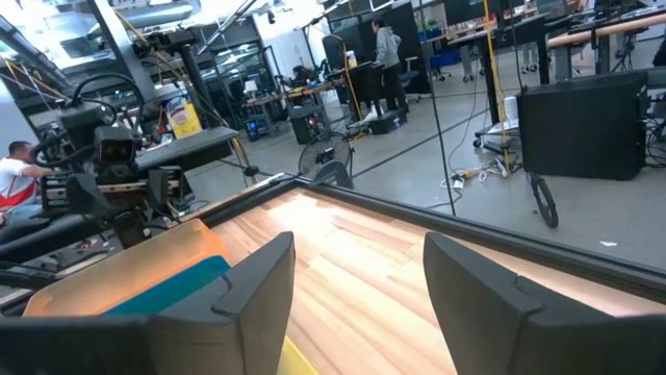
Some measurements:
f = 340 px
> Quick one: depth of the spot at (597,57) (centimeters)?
Somewhere near 218.4 cm.
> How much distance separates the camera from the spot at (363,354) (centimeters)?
30.8 cm.
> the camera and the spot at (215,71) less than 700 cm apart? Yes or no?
Yes
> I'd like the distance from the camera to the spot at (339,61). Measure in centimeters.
Approximately 448.6 cm.
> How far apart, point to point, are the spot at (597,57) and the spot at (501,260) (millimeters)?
Around 2574 mm.
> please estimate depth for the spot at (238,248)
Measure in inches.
I'd estimate 23.6 in.
